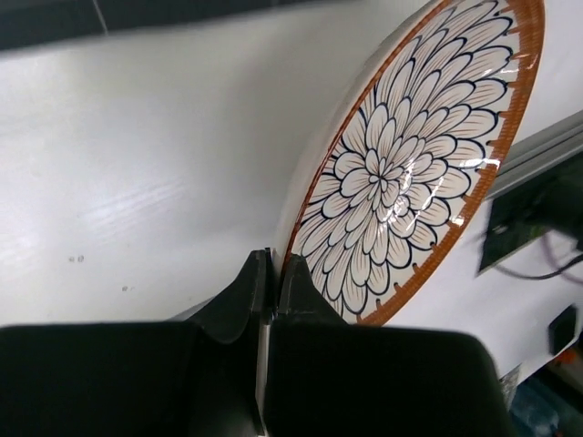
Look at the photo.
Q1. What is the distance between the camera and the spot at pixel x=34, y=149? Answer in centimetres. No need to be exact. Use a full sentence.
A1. The spot at pixel x=34, y=149 has a depth from the camera of 19 centimeters.

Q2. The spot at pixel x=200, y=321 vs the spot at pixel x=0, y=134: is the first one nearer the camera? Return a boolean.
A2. true

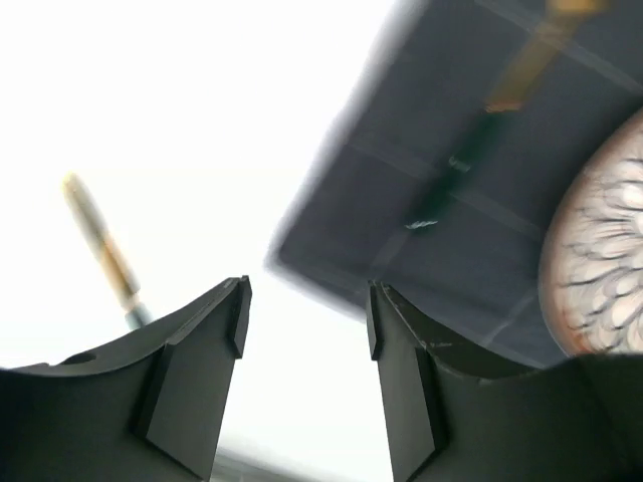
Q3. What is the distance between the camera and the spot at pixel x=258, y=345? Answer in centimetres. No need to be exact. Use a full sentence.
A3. The spot at pixel x=258, y=345 has a depth from the camera of 31 centimeters.

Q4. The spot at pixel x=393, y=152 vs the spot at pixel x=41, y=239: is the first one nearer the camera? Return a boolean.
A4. true

